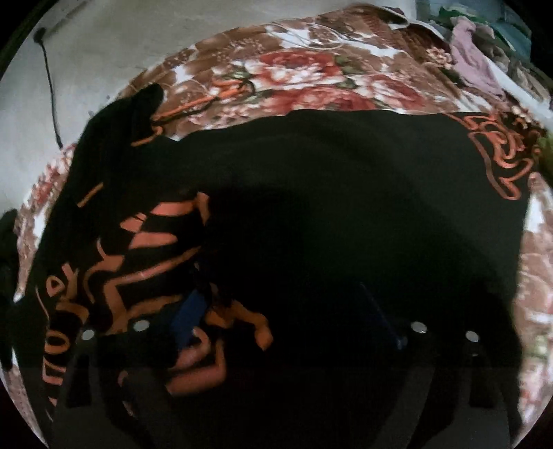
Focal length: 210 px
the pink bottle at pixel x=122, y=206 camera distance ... not in view
the surface at x=298, y=165 observed depth ... 14.8 cm
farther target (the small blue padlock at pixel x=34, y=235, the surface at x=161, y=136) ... small blue padlock not found
farther from viewpoint the floral bedspread at pixel x=311, y=79 vs the surface at x=265, y=149 ... the floral bedspread at pixel x=311, y=79
